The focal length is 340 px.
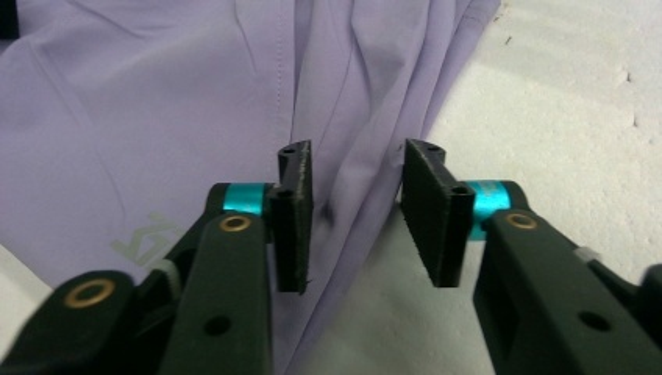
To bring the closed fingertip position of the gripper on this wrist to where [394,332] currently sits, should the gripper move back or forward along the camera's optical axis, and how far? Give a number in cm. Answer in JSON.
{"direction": "back", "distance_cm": 1.8}

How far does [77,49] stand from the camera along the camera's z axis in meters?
0.150

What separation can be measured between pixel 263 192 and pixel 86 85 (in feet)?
0.384

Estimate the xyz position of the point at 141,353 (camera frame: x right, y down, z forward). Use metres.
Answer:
(-0.031, 0.027, 0.054)

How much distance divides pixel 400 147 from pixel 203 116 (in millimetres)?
74

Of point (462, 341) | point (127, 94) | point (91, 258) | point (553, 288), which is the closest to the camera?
point (553, 288)

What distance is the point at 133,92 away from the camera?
5.38 inches

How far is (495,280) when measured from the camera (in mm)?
68

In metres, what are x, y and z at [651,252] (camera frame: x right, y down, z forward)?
(0.089, 0.018, 0.093)

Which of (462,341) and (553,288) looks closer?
(553,288)

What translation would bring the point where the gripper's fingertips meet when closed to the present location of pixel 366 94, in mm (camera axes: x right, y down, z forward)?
(3, -37, 1)

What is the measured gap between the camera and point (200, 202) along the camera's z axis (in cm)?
11.3

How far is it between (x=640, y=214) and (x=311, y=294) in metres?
0.098

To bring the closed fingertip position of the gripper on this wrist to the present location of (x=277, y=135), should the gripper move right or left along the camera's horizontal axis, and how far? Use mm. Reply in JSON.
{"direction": "left", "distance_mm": 27}

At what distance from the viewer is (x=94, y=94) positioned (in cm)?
14.1

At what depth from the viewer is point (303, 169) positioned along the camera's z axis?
0.277 feet

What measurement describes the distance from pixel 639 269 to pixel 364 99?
9.2cm

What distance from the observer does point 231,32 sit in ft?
0.441

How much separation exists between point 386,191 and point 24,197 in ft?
0.429

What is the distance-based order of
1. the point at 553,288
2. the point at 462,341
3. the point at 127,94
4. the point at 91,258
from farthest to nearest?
the point at 127,94
the point at 91,258
the point at 462,341
the point at 553,288

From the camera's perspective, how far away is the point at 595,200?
0.102m

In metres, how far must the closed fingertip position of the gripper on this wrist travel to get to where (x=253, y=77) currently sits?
0.063

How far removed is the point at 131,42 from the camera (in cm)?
14.9

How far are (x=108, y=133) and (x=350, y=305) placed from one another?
11.3 cm

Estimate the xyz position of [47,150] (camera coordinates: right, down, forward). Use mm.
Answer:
(-112, -14, 133)

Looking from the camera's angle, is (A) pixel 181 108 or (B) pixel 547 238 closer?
(B) pixel 547 238

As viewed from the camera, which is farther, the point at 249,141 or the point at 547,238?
the point at 249,141
